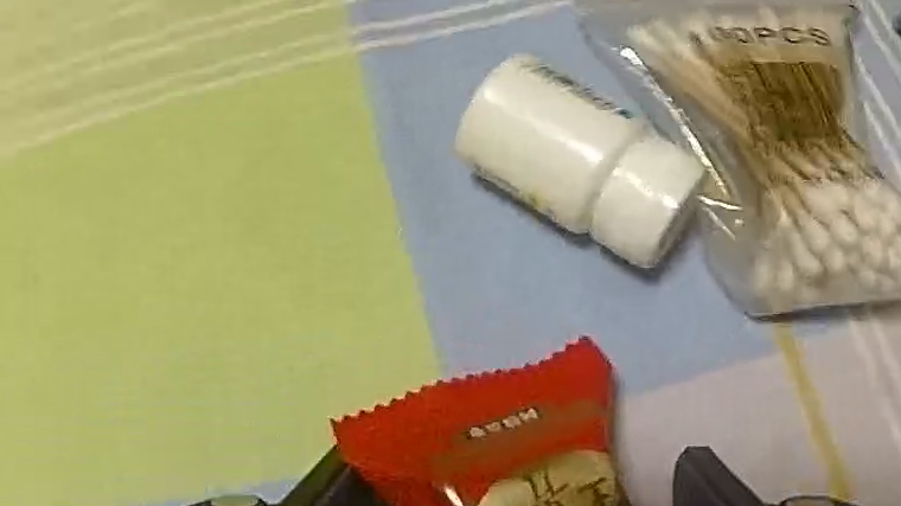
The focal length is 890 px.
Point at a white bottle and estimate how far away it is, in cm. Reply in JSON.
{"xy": [548, 140], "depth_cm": 17.0}
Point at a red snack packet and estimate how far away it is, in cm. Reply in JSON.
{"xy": [502, 467], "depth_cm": 13.3}
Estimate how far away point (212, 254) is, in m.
0.185
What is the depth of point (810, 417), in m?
0.171
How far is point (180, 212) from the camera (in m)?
0.190
